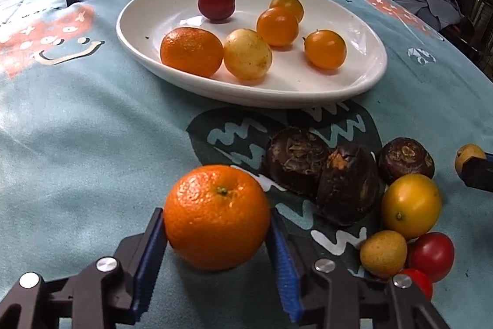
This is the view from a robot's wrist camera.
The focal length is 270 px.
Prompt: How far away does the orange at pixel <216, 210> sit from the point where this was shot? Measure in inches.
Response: Approximately 3.8 inches

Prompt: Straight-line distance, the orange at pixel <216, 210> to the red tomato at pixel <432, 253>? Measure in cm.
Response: Approximately 12.1 centimeters

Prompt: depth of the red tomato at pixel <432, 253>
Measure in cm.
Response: Approximately 9.9 centimeters

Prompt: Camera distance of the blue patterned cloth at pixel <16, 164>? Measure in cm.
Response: Approximately 14.7 centimeters

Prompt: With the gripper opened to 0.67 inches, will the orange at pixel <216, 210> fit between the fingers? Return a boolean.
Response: False

